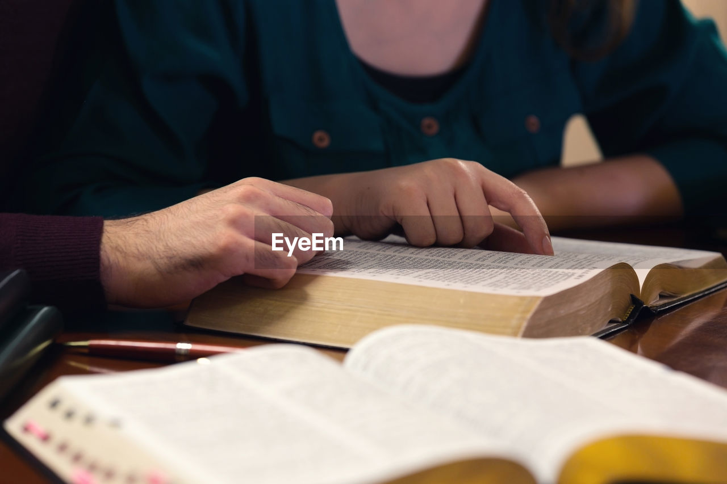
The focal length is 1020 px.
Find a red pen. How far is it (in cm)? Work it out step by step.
Location: (149, 349)
Endpoints: (63, 344), (242, 349)
Apparent size = √((242 - 63)² + (349 - 344)²) = 179 px
Physical size ≈ 11.5 cm
Distance = focal length × physical size / apparent size = 1020 × 11.5 / 179 = 65.5 cm
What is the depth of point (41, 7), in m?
0.957
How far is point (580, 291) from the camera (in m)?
0.668
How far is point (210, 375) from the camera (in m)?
0.549
